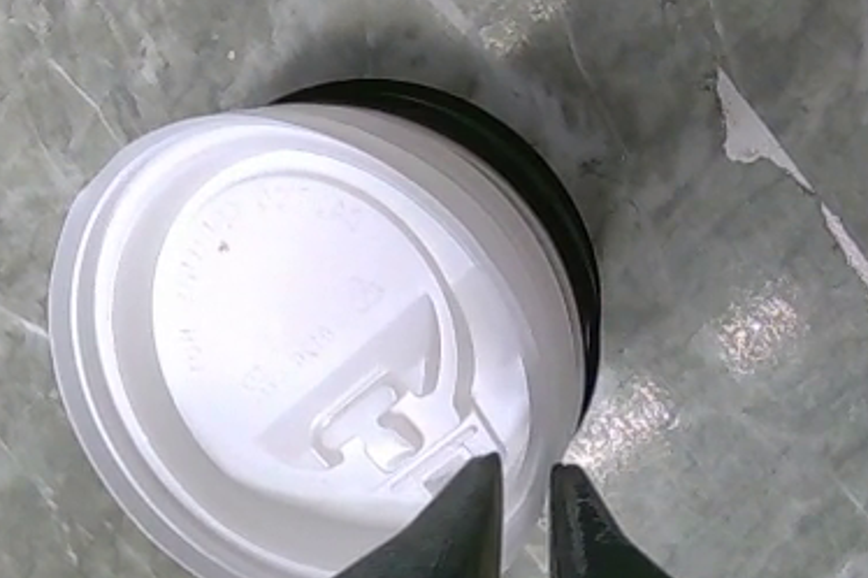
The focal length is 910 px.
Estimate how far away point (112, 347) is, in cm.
16.2
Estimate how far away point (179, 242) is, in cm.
16.0
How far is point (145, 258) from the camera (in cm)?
15.9
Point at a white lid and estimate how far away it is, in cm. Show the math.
Position in the image: (314, 309)
Endpoints: (65, 406), (565, 281)
Span in the image = sqrt((565 - 65)^2 + (406 - 281)^2) = 515 px
Physical span: about 9.5 cm
Distance = focal length * physical span / span in the image = 910 * 9.5 / 515 = 16.8 cm
